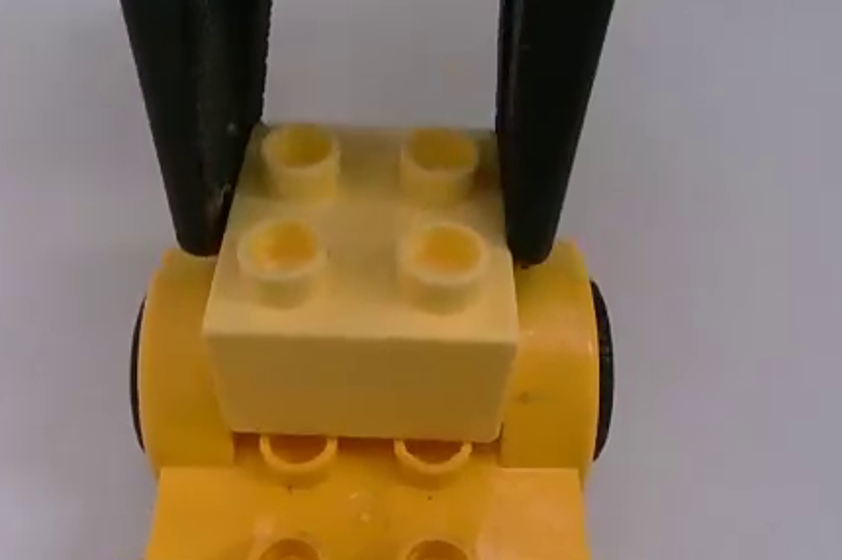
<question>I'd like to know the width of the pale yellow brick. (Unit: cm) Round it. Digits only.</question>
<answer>3</answer>
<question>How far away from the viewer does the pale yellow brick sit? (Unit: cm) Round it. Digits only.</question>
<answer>8</answer>
